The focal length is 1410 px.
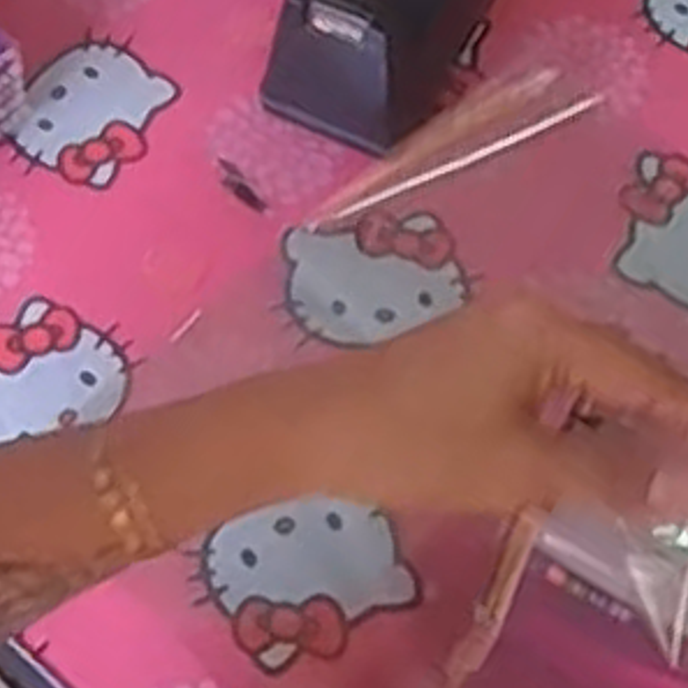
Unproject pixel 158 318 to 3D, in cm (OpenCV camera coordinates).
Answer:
(-8.6, -1.2, 64.7)

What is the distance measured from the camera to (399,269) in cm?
66.1

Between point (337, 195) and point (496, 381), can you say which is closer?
point (496, 381)

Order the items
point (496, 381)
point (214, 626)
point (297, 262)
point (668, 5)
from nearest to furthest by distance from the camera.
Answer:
point (496, 381) < point (214, 626) < point (297, 262) < point (668, 5)

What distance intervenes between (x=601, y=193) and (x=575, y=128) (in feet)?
0.127

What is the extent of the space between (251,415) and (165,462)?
0.030 meters

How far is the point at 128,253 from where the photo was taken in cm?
66.3

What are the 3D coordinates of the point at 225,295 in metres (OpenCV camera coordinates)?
(-0.055, -0.023, 0.655)

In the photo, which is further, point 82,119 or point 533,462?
point 82,119

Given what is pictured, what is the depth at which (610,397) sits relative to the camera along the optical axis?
0.447 m

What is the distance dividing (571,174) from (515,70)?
0.065 metres

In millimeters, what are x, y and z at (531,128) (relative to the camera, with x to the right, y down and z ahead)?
(93, -107, 696)

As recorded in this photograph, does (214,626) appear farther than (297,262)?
No

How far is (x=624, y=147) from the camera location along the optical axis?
0.695m

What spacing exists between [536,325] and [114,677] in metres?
0.240

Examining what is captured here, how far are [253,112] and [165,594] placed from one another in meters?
0.247

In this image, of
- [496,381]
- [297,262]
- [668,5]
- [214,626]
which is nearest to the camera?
[496,381]

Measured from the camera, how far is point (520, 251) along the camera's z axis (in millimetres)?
667

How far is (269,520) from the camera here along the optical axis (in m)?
0.605

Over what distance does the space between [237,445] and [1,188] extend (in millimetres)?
295

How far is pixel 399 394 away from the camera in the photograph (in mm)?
436

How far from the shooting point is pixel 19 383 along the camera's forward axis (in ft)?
2.060

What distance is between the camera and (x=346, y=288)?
2.154ft
